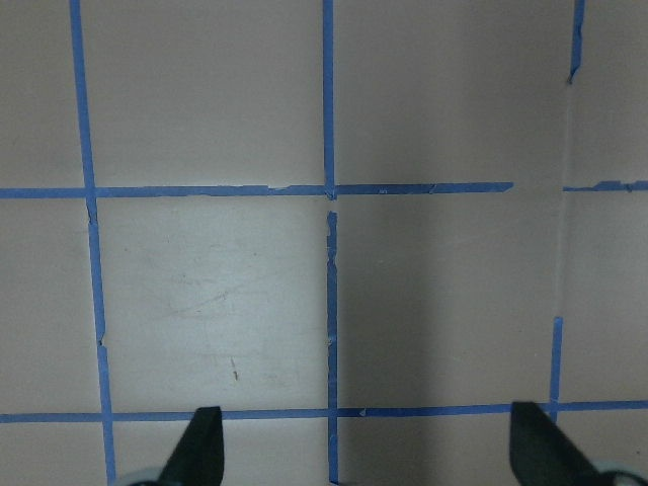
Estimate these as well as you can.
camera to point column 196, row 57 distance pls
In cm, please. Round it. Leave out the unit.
45

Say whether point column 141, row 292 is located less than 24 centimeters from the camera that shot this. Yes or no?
no

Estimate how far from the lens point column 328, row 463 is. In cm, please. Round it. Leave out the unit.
51

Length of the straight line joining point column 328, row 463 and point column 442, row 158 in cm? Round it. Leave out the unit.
35

